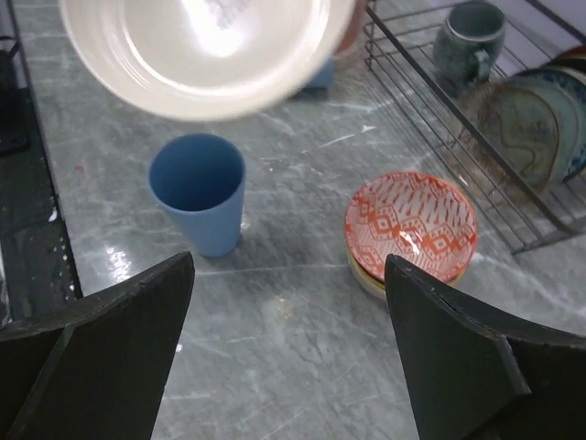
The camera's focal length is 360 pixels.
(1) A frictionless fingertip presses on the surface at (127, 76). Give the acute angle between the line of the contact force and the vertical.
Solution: around 16 degrees
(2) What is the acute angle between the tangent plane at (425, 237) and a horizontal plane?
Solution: around 29 degrees
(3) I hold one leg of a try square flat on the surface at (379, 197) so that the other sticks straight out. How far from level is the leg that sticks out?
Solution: around 26 degrees
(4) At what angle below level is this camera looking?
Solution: around 62 degrees
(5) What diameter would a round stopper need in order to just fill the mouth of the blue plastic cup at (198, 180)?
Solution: around 7.9 centimeters
